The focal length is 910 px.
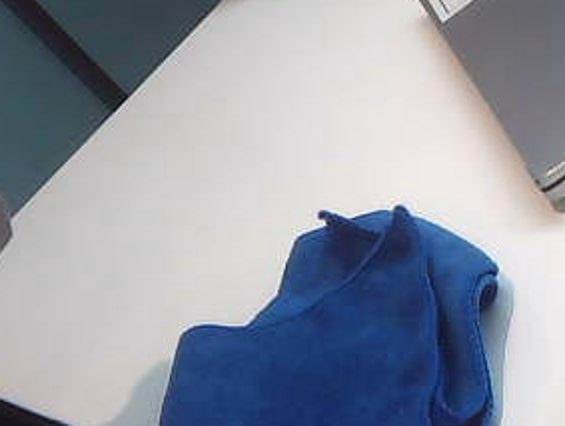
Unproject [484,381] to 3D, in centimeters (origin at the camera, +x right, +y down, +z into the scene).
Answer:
(6.7, 5.7, 30.2)

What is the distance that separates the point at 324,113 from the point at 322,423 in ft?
1.04

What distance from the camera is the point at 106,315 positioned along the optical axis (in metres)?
0.62

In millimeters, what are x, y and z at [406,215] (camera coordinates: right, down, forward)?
(51, 1, 375)

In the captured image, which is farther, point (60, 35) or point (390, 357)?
point (60, 35)

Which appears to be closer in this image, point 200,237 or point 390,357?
point 390,357

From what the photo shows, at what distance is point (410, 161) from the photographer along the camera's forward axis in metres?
0.49

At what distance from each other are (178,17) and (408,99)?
10.422 feet

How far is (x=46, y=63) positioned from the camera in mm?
3269

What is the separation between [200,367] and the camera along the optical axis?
42.0cm

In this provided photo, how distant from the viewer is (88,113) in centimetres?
334.7

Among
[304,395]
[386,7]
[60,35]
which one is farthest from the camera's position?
[60,35]

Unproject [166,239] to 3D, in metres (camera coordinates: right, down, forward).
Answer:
(-0.079, 0.018, 0.656)

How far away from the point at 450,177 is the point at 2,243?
0.668ft

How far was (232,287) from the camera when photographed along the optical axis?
523 mm

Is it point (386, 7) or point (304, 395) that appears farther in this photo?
point (386, 7)

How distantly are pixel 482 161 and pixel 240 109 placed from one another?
36.6 centimetres

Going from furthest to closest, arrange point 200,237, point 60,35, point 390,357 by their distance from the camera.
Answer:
point 60,35 → point 200,237 → point 390,357

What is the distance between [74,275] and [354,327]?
395 millimetres

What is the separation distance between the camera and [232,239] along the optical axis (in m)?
0.57

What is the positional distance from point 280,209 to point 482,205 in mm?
179

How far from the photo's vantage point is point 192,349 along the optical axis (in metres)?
0.43

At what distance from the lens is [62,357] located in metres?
0.62
